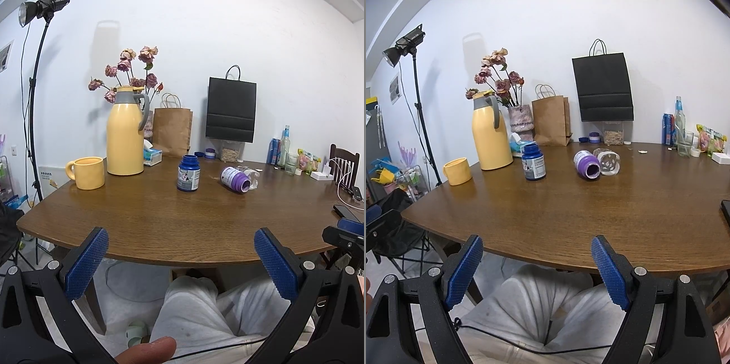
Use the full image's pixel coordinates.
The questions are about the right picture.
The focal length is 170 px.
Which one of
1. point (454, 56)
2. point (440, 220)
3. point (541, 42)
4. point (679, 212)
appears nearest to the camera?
point (679, 212)

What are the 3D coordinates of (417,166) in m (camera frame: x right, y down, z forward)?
(-1.446, -0.194, 1.510)

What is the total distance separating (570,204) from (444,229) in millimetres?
276

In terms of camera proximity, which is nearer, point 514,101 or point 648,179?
point 648,179

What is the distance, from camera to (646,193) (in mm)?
354

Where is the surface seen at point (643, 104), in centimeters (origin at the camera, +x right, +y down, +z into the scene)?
(49.7, -40.3, 72.8)

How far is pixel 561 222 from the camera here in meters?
0.304

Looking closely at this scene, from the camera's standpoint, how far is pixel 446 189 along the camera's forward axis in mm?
533

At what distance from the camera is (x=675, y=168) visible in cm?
45.8

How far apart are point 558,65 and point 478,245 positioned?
0.931 m

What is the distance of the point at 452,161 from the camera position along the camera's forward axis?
0.581 m

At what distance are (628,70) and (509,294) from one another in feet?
3.324

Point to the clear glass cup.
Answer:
[608,165]

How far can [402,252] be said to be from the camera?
2.358 ft

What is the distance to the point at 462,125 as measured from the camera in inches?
42.72

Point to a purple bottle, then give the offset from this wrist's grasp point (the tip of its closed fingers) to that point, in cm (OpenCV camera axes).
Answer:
(586, 164), offset (10.3, -8.6, 30.2)

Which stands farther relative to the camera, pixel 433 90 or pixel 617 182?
pixel 433 90

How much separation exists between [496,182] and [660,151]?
2.243 ft

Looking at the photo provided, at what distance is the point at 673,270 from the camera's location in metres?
0.169
